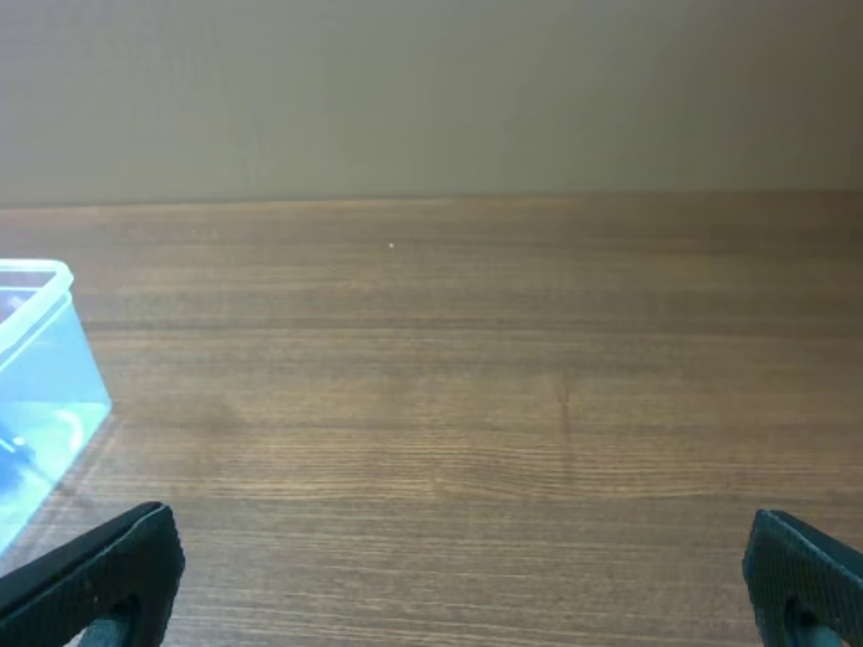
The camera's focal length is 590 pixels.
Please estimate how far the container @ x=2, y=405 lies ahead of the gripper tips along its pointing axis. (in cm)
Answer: 15.4 centimeters
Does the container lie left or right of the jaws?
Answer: Left
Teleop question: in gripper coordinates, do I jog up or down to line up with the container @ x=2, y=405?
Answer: Down
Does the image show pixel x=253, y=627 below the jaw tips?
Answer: Yes
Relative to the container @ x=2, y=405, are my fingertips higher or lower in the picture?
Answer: Lower
